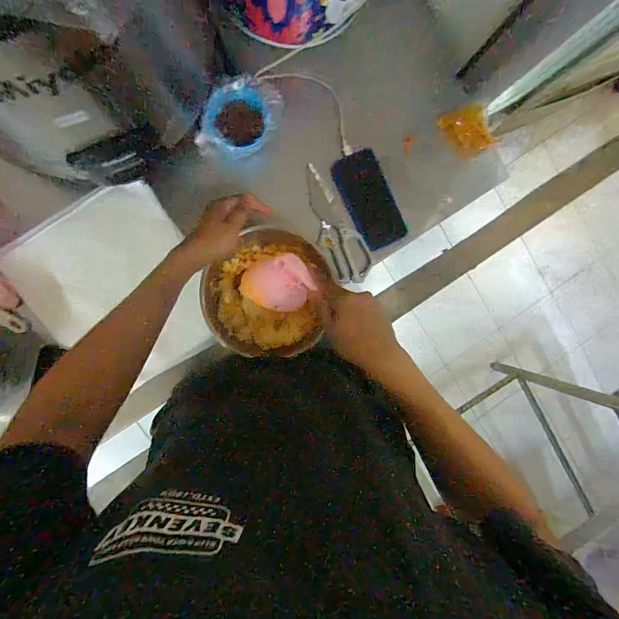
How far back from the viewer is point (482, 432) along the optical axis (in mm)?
1619

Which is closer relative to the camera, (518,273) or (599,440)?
(518,273)

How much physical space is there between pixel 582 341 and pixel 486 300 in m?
0.791

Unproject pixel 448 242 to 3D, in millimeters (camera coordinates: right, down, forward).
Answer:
(623, -298, 1526)

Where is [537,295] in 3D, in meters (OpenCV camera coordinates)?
(1.038, -0.064, 1.546)

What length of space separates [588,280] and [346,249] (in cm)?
175.0

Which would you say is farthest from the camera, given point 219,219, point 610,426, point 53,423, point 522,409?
point 610,426

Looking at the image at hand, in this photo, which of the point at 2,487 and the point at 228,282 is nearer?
the point at 2,487

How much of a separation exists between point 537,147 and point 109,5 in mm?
1756

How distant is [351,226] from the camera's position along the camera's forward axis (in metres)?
0.572

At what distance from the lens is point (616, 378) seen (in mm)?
1812

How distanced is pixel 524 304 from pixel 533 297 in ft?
0.162

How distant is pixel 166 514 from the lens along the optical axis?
0.680ft

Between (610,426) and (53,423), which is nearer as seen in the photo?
(53,423)

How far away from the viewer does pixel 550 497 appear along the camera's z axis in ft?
5.255

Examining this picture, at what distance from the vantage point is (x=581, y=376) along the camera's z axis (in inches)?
75.62

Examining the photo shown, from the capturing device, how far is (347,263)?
575 millimetres

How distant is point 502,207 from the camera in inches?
60.27

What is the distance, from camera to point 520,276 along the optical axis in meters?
1.562

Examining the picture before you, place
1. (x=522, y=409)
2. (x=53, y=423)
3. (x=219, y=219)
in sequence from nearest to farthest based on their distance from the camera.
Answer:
(x=53, y=423) → (x=219, y=219) → (x=522, y=409)

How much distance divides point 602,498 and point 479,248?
1445mm

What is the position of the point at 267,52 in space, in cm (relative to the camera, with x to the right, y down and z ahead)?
(-5.9, -36.4, 48.6)

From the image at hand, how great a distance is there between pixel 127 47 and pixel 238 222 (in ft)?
0.768
